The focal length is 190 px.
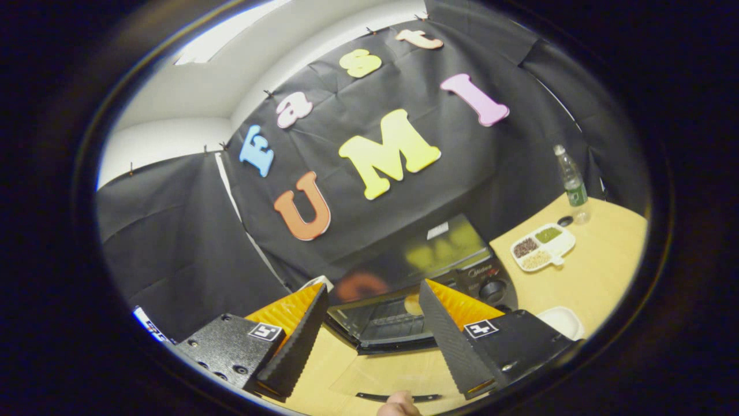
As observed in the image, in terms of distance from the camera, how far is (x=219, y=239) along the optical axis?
686mm

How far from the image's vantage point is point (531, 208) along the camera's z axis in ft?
1.757

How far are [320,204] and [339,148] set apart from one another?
11.54 inches

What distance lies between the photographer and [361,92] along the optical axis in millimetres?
691

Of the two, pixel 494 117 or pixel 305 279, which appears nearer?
pixel 494 117

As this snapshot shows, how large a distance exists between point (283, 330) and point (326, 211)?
0.758m

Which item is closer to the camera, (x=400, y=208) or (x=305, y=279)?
(x=400, y=208)

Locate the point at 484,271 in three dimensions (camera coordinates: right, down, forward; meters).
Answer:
(0.150, 0.091, 0.202)

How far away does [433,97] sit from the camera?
1.986 feet

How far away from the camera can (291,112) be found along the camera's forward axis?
800mm

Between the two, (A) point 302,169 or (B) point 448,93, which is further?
(A) point 302,169

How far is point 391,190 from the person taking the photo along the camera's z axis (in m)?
0.719

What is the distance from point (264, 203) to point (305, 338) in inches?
39.87

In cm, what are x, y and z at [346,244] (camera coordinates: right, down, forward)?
(-10.8, 16.2, 79.5)

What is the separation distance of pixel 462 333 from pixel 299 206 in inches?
34.35

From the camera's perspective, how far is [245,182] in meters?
0.925

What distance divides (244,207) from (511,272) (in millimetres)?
1270

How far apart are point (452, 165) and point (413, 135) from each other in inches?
7.91

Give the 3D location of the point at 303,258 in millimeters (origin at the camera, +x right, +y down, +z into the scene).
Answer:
(-342, 271, 873)

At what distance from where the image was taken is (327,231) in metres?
0.822

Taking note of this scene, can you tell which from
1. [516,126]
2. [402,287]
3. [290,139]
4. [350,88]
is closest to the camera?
[402,287]

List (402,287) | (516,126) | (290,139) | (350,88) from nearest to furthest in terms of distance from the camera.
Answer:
(402,287)
(516,126)
(350,88)
(290,139)

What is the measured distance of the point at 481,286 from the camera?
0.683ft
